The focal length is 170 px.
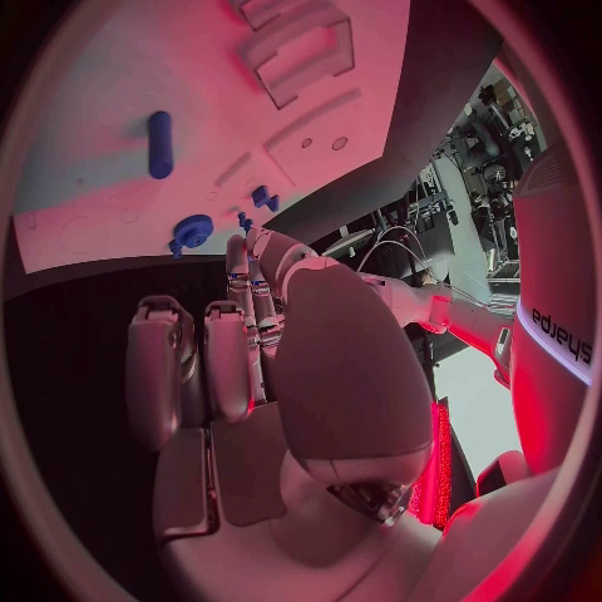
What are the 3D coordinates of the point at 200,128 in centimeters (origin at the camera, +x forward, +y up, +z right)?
(9.5, 11.0, -7.7)

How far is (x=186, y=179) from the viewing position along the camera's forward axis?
0.446 feet

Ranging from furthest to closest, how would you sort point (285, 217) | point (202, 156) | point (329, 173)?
point (285, 217)
point (329, 173)
point (202, 156)

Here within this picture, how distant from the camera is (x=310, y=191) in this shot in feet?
0.92

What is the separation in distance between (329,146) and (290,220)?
0.690 ft

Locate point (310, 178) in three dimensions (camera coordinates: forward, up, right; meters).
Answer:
(0.237, 0.152, 0.021)

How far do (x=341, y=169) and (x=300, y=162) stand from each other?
9.3cm

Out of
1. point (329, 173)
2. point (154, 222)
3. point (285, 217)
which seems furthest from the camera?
point (285, 217)

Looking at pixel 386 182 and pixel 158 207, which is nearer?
pixel 158 207

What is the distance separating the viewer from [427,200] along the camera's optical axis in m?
1.08

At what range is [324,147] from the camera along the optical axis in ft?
0.58

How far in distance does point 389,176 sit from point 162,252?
495 mm

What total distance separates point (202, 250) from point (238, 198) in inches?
5.63

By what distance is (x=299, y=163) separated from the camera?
192mm

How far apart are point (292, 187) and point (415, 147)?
0.858ft

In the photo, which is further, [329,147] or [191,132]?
[329,147]

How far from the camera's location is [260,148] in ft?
0.49

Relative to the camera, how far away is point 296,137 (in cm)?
14.7

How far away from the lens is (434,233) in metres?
1.17

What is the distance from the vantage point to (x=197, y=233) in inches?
8.34

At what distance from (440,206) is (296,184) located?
1.60m

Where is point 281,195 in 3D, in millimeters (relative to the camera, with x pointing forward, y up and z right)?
(252, 136, -25)
